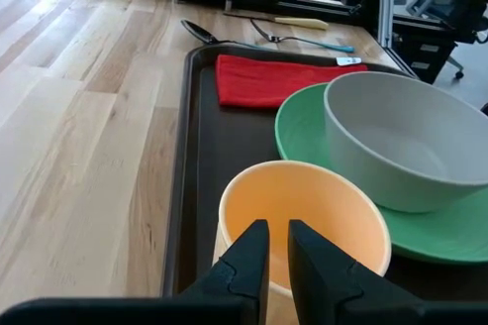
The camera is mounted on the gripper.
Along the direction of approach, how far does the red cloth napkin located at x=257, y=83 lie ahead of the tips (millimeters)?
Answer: approx. 353 millimeters
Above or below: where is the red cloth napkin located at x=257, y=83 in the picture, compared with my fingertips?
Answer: above
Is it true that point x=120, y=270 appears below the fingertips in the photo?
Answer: yes
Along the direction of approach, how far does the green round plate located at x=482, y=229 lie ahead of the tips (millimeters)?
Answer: approx. 155 millimeters
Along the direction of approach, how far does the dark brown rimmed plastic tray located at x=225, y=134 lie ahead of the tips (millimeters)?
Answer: approx. 252 millimeters
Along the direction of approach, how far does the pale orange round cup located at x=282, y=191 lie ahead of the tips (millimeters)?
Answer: approx. 82 millimeters
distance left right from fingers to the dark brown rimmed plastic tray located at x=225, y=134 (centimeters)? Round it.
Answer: left: 4 centimeters
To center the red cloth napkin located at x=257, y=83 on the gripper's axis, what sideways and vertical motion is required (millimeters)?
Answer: left: 4 millimeters, up: 31 millimeters
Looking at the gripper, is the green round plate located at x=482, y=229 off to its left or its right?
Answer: right
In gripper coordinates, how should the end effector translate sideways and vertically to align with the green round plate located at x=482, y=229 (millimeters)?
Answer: right: 194 millimeters, down: 81 millimeters
